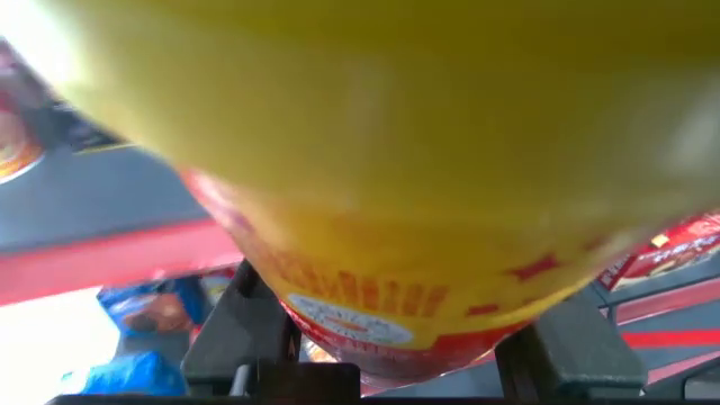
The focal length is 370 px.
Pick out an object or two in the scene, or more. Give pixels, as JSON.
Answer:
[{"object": "yellow-lidded chip can", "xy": [371, 134]}]

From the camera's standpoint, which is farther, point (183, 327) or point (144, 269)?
point (183, 327)

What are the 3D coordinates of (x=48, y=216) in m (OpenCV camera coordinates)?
(-0.244, 0.010, 0.286)

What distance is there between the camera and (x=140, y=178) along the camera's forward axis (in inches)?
12.41

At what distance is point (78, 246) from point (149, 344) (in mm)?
376

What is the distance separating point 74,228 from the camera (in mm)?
277

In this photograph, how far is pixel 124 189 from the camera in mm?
307

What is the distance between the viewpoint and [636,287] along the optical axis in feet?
2.410

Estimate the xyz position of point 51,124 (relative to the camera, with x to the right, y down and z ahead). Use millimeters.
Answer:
(-286, -74, 339)

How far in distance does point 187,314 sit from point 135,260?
0.322 m

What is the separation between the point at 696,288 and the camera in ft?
2.482

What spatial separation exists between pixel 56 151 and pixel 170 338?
34.5 cm

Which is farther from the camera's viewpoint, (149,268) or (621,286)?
(621,286)

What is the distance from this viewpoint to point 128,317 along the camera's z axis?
54.3 centimetres

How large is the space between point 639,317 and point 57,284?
0.964 meters

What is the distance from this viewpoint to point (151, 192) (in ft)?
0.995

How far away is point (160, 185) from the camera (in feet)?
1.017
